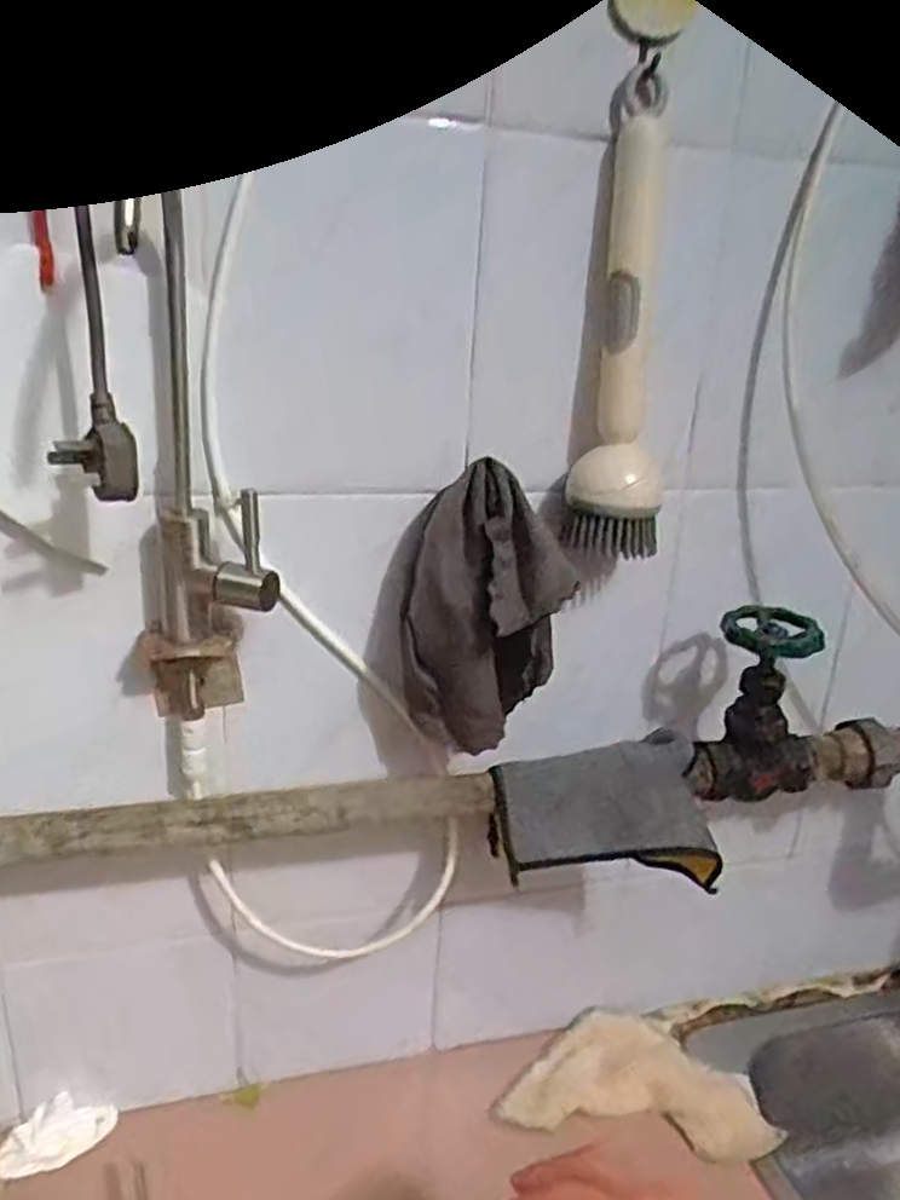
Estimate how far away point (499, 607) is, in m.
0.475
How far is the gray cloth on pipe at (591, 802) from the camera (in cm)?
54.5
